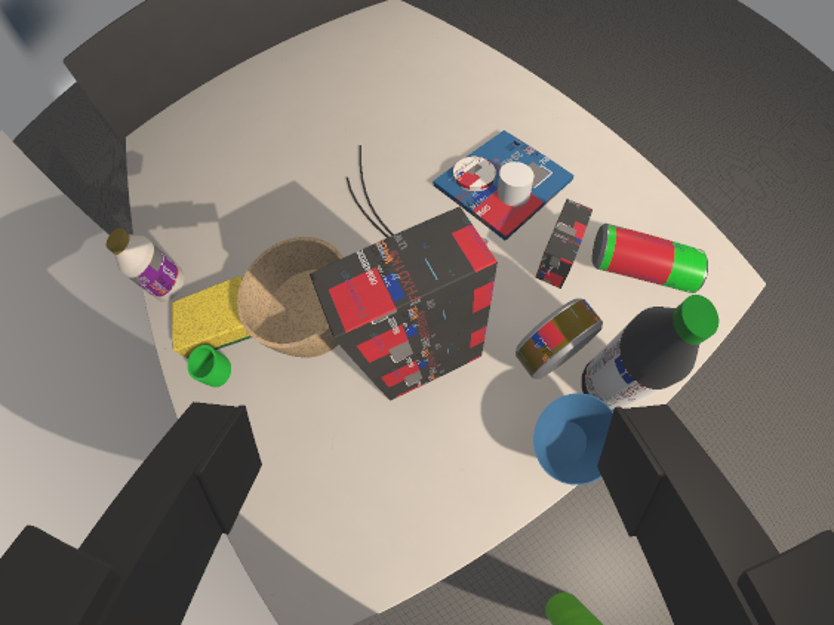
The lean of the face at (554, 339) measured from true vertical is 63 deg.
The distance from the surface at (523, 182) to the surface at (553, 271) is 4 inches.
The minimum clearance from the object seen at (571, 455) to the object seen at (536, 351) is 1 inch.
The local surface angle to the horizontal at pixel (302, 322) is 0 deg.
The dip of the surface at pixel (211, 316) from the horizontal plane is 0 deg.
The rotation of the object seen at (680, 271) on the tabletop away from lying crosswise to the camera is 16 deg.
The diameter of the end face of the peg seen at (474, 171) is 2 inches.
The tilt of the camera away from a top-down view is 24 deg.
